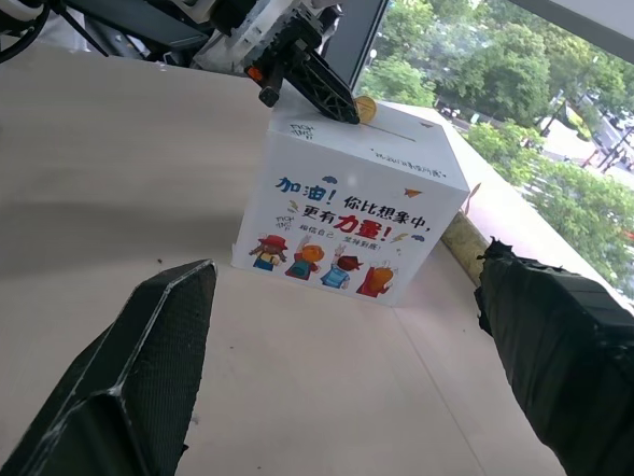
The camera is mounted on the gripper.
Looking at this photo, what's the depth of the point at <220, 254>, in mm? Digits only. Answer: 398
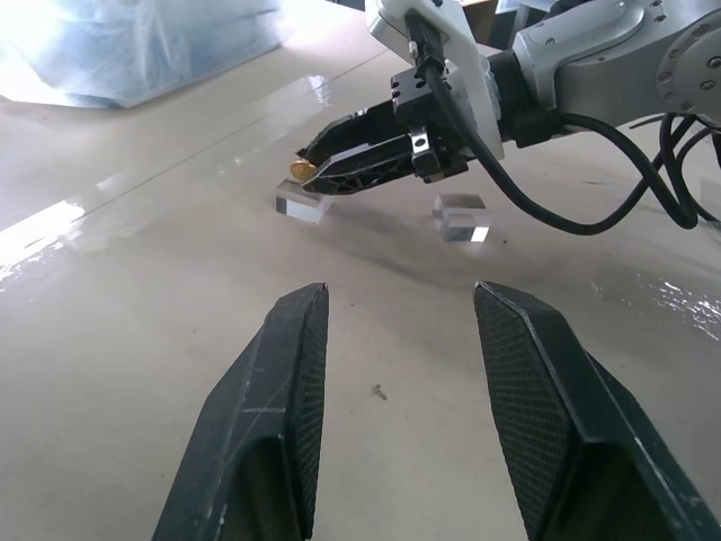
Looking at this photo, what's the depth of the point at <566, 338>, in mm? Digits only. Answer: 72
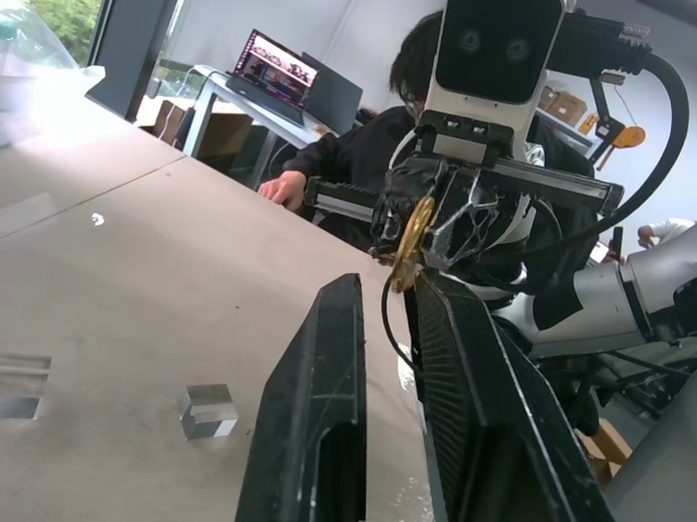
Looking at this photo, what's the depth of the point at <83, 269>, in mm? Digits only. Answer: 340
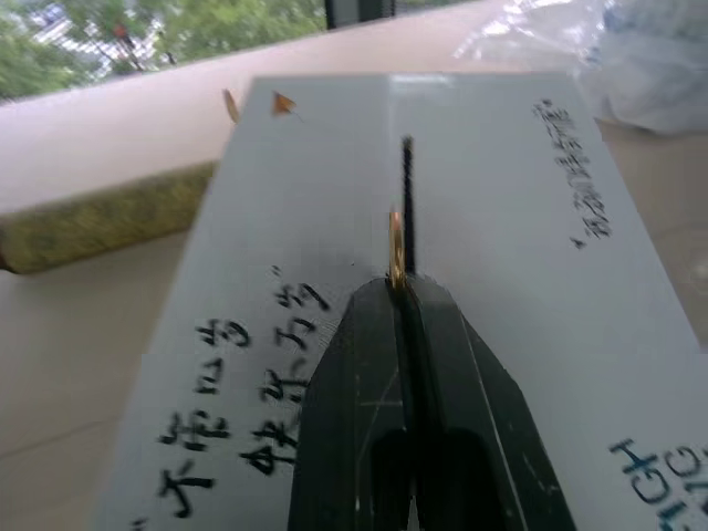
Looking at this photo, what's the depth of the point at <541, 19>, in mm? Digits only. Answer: 378
